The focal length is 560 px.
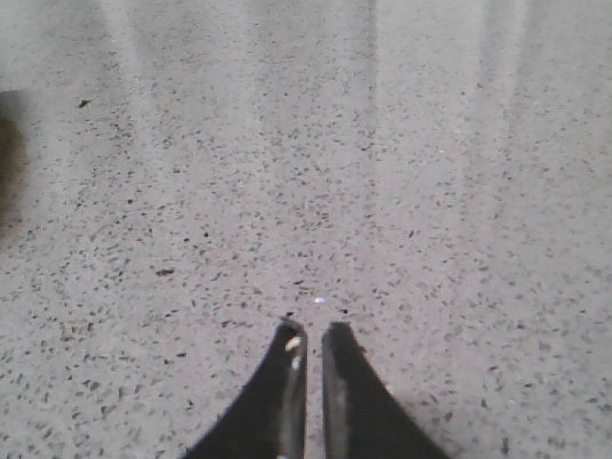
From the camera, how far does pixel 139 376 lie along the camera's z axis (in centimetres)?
16.5

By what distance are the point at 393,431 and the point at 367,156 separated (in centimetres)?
18.7

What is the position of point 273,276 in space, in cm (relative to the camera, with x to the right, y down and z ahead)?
(-1.1, 1.6, 19.4)

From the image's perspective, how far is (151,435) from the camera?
0.494 ft

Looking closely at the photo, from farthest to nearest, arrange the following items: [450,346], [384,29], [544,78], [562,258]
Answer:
1. [384,29]
2. [544,78]
3. [562,258]
4. [450,346]

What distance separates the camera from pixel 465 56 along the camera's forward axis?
13.08 inches

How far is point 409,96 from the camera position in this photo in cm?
29.5

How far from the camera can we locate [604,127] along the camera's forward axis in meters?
0.259

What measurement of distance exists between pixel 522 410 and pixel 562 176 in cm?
11.7

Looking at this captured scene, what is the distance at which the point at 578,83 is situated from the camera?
295mm

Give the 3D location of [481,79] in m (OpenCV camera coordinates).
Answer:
(0.097, -0.083, 0.307)

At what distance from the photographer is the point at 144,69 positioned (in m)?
0.343

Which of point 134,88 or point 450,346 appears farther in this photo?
point 134,88

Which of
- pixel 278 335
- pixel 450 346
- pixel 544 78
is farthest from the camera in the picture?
pixel 544 78

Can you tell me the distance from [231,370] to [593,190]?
0.157 meters

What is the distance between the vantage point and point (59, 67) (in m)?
0.353

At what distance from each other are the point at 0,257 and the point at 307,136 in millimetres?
139

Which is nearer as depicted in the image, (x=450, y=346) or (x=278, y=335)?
(x=278, y=335)

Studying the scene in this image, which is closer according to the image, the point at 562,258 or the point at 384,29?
the point at 562,258

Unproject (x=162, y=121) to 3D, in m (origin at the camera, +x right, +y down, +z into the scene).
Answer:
(-0.074, -0.056, 0.289)

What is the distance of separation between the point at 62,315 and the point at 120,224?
0.048 m

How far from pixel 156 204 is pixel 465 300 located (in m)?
0.128

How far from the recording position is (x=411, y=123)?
0.892ft
